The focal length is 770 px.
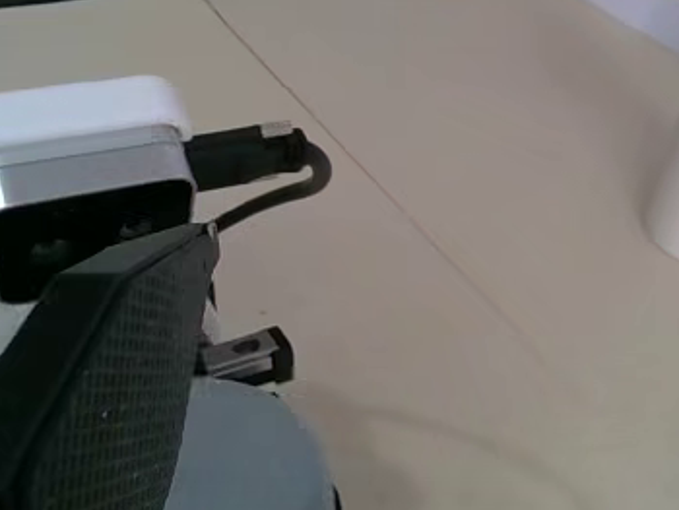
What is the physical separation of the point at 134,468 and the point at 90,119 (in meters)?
0.093

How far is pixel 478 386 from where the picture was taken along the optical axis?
1.302 ft

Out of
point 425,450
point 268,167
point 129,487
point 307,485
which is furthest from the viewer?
point 425,450

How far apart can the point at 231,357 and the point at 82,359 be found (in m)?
0.130

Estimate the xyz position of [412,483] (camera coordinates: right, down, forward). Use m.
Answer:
(0.034, 0.102, 0.355)

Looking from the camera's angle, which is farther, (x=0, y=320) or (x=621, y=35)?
(x=621, y=35)

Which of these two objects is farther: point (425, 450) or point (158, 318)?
point (425, 450)

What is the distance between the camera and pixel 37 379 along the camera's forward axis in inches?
2.65

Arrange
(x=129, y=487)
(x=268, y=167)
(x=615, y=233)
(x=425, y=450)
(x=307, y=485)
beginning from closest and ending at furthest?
(x=129, y=487) → (x=307, y=485) → (x=268, y=167) → (x=425, y=450) → (x=615, y=233)

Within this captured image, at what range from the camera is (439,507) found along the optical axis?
34.8 cm

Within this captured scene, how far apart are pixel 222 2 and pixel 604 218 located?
1.326 feet

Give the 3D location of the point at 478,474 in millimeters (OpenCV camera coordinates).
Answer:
(65, 100, 359)

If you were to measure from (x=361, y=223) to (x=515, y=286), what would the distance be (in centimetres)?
10.3

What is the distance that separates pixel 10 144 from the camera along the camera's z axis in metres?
0.149

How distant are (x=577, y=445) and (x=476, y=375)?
0.061 meters

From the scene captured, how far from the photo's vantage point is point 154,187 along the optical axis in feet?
0.513

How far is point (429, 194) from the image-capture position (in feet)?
1.679

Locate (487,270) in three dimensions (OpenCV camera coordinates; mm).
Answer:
(91, 8, 463)

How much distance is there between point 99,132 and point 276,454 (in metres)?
0.072

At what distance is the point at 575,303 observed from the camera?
0.446m

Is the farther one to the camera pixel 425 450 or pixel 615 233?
pixel 615 233

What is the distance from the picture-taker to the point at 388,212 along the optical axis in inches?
19.48

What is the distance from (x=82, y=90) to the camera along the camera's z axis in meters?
0.156
